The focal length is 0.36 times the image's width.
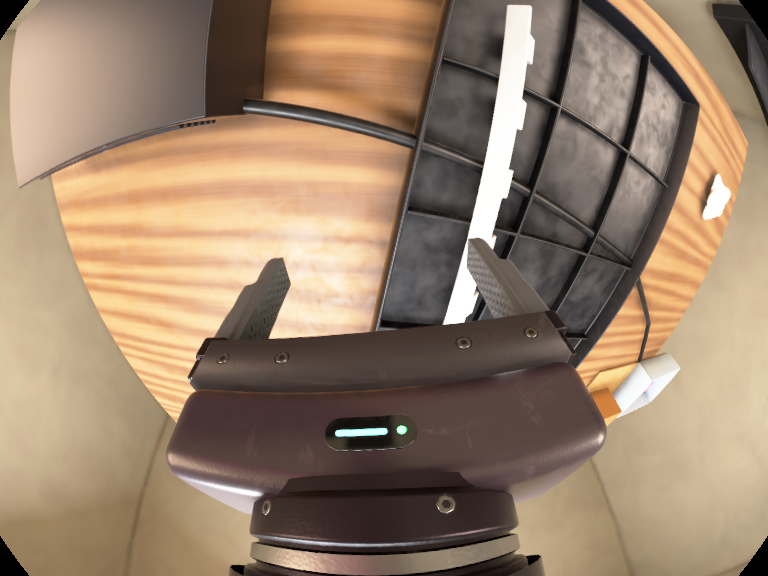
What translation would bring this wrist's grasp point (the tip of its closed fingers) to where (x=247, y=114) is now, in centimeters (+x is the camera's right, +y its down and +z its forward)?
(-12.7, -15.1, 4.3)

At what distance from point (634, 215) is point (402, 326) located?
0.463 meters

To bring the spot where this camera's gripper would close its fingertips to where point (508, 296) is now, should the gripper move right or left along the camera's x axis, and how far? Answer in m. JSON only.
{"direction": "right", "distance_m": 0.057}

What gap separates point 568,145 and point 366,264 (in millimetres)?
324

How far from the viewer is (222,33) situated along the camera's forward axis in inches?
4.57

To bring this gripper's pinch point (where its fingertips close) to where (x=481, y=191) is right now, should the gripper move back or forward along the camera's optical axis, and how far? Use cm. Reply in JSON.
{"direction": "forward", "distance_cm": 11.8}

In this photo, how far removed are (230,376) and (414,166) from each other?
24.9cm

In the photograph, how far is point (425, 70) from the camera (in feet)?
0.757

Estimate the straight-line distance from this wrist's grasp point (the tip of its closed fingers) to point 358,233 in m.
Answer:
0.188

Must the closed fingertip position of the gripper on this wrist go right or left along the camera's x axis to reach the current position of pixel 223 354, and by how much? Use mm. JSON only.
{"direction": "left", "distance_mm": 45}

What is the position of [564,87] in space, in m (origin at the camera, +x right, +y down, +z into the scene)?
(0.214, -0.237, 0.214)

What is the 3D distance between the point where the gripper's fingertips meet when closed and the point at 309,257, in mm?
215

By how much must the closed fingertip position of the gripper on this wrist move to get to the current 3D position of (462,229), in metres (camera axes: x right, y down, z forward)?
(0.106, -0.059, 0.177)

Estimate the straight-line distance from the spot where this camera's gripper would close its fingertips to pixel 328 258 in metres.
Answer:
0.208

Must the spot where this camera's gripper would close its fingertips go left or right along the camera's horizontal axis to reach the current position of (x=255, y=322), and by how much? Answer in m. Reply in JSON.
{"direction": "left", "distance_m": 0.054}

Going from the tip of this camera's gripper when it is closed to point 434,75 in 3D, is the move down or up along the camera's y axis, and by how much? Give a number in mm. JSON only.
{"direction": "up", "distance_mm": 183}

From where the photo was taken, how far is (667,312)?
51.8cm

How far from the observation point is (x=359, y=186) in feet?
1.005

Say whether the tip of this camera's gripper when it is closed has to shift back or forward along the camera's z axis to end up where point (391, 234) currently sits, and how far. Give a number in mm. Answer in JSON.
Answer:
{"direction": "forward", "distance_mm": 170}

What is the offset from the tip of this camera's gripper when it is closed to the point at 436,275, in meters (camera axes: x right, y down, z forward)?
(0.078, -0.001, 0.216)
